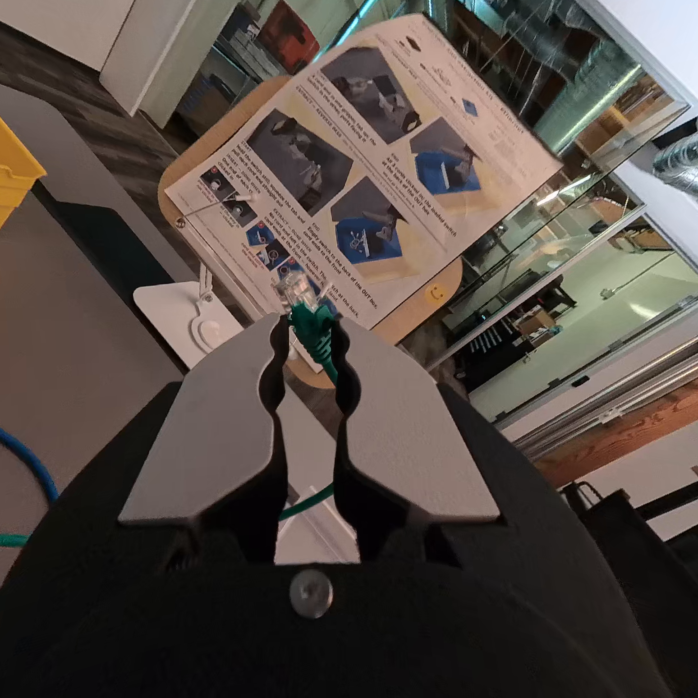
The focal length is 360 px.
(1) I want to know how far the spot at (147,206) is from the spot at (609,279). Answer in meters. Round it.
Solution: 5.1 m
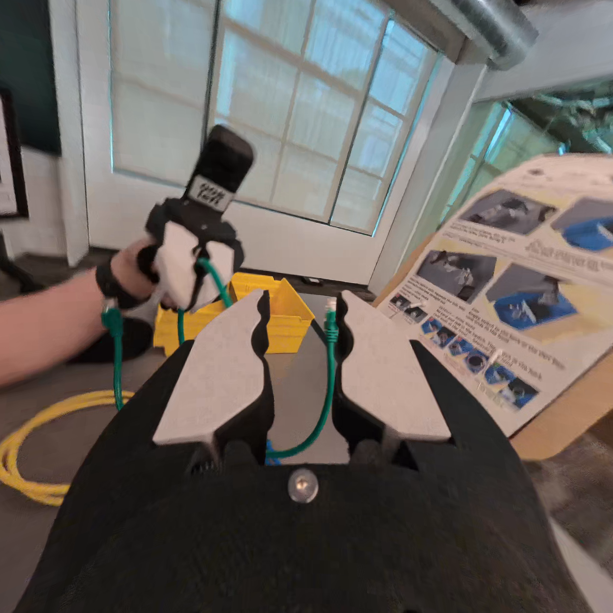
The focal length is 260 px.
(2) I want to know how far the spot at (408,225) is from the spot at (324,39). Answer in meters. Round it.
Solution: 2.1 m
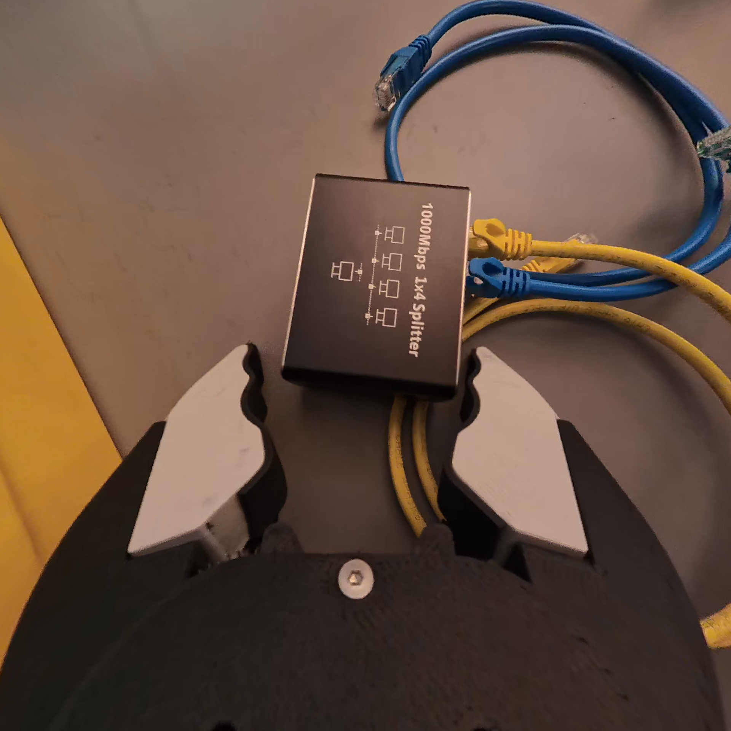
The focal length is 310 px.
(3) I want to know how far the spot at (195,0) is from the spot at (5,680). Answer in meters. Round it.
Solution: 0.3 m
